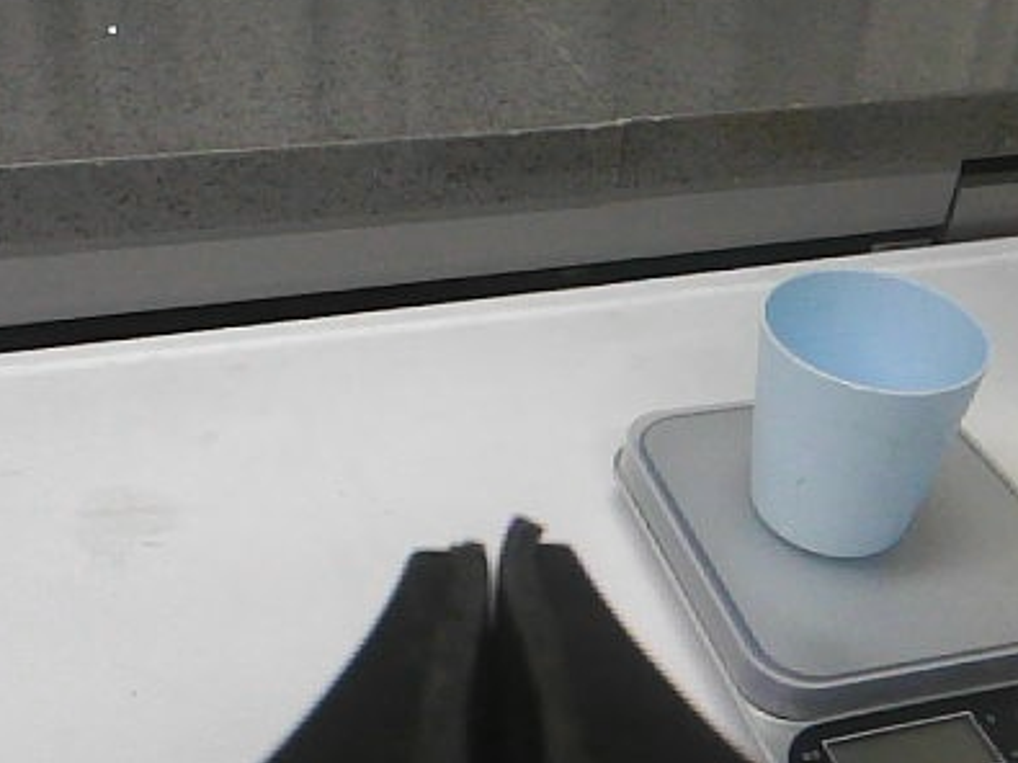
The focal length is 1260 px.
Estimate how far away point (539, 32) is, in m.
0.709
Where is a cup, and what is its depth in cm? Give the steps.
Pixel: (867, 357)
Edges: (855, 555), (880, 275)
Size in the image = √((880 - 855)² + (555 - 275)²) = 281 px
Physical size ≈ 9.9 cm
Depth = focal length · physical size / size in the image = 1260 · 9.9 / 281 = 44.4 cm
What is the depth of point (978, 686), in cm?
42.6
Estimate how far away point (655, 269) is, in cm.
68.8
